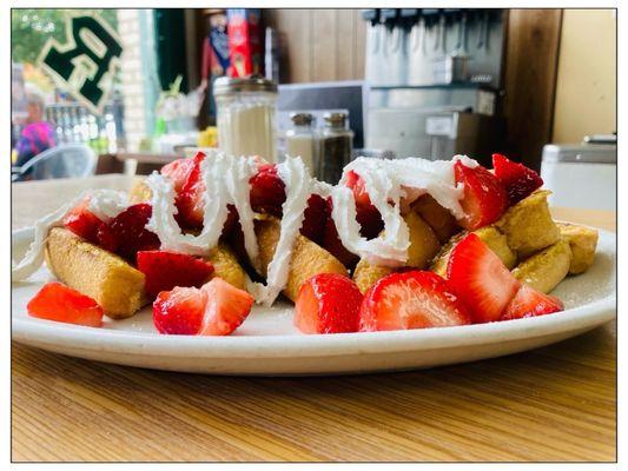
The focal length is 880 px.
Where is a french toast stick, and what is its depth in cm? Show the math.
Location: (216, 256)
Edges: (133, 185), (244, 282)
Size in pixels = √((244 − 133)² + (282 − 185)²) = 147 px
Actual size ≈ 7.8 cm
Depth = focal length × actual size / size in pixels = 880 × 7.8 / 147 = 46.7 cm
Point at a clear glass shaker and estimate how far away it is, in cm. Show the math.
Location: (246, 117)
Edges: (238, 78), (255, 154)
Size in pixels = √((255 − 238)² + (154 − 78)²) = 78 px
Actual size ≈ 8.6 cm
Depth = focal length × actual size / size in pixels = 880 × 8.6 / 78 = 97.0 cm
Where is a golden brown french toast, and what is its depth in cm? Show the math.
Location: (96, 273)
Edges: (47, 239), (141, 305)
Size in pixels = √((141 − 47)² + (305 − 239)²) = 115 px
Actual size ≈ 5.9 cm
Depth = focal length × actual size / size in pixels = 880 × 5.9 / 115 = 45.1 cm
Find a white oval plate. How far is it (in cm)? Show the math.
Location: (314, 352)
Edges: (17, 338), (610, 319)
Size in pixels = √((610 − 17)² + (338 − 319)²) = 593 px
Actual size ≈ 24.2 cm
Depth = focal length × actual size / size in pixels = 880 × 24.2 / 593 = 35.9 cm
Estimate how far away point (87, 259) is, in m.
0.464
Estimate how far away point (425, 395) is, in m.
0.371
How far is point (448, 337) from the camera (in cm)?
35.4
